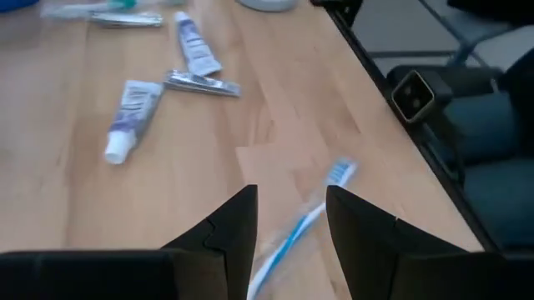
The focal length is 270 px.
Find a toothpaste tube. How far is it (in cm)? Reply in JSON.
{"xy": [203, 63], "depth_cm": 30.2}
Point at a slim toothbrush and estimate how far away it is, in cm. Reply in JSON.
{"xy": [344, 169], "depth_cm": 26.0}
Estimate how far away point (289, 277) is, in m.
0.203
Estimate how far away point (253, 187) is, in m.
0.106
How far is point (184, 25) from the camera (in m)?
0.319
